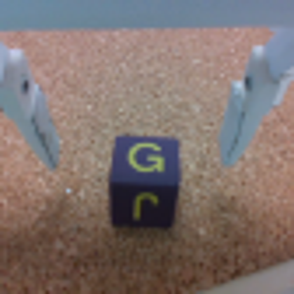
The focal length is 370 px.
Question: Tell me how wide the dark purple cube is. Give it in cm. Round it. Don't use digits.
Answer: three centimetres

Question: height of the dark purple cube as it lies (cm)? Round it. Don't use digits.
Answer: four centimetres

